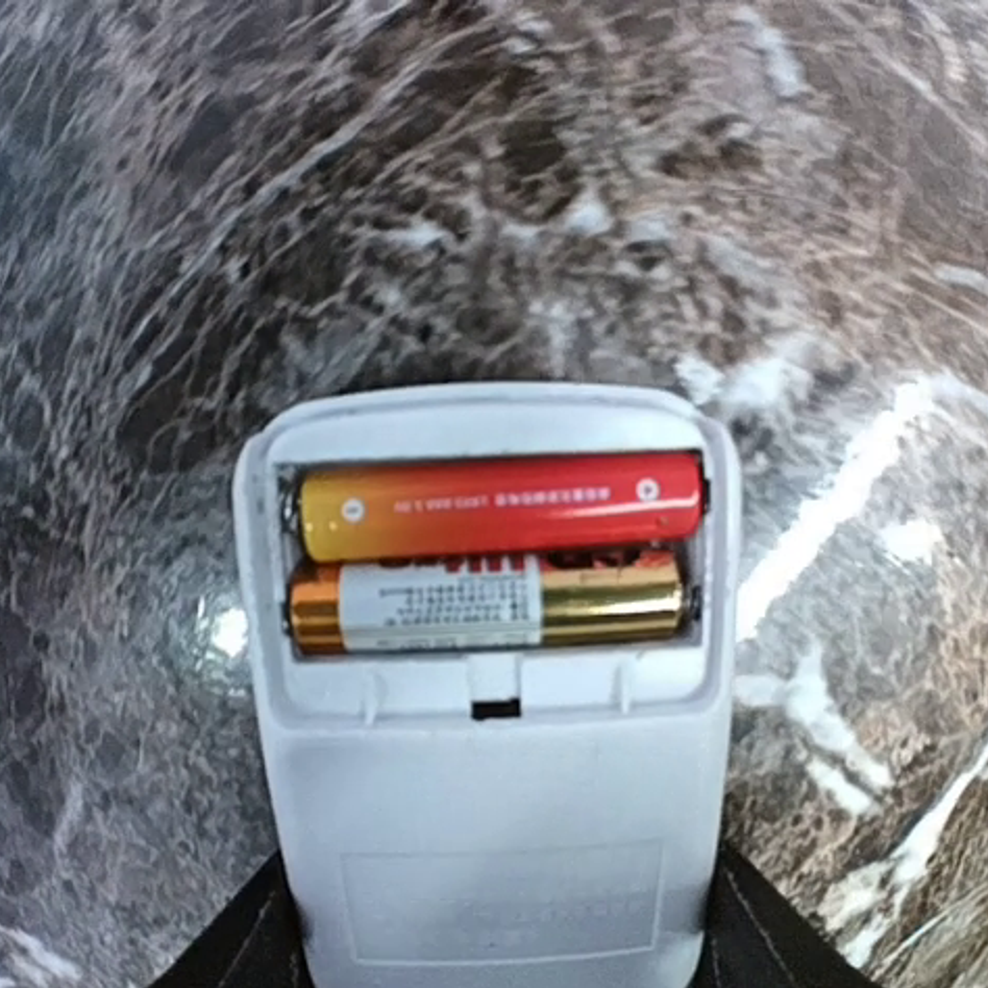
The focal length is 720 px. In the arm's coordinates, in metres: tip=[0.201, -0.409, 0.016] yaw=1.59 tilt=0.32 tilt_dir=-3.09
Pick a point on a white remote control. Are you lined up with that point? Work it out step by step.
White remote control: at (517, 853)
Where the gripper would land: (506, 881)
Gap right in the image ≈ 0.001 m
Gap up in the image ≈ 0.017 m
Image right, in the arm's axes = (cos(yaw), sin(yaw)) = (cos(1.59), sin(1.59)) = (-0.019, 1.000)
Image up, in the arm's axes = (-sin(yaw), cos(yaw)) = (-1.000, -0.019)
Move = gap right × image right + gap up × image up = 0.001 × (-0.019, 1.000) + 0.017 × (-1.000, -0.019) = (-0.017, 0.001) m
Goal = tip + move = (0.201, -0.409) + (-0.017, 0.001) = (0.184, -0.408) m
Distance to move = √((-0.017)² + 0.001²) = 0.017 m
Lined up (within 0.02 m)? 0.017 < 0.02, so yes
